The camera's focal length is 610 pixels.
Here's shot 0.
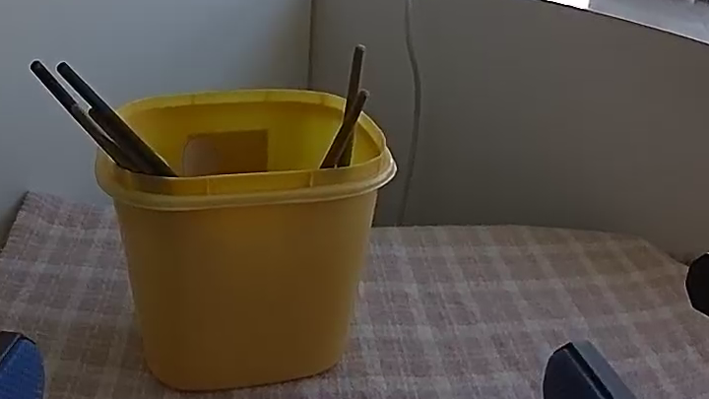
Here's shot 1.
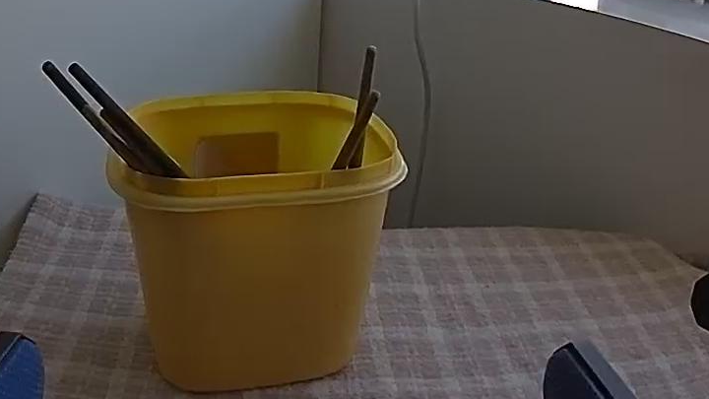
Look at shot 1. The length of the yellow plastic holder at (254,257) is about 0.171 m.
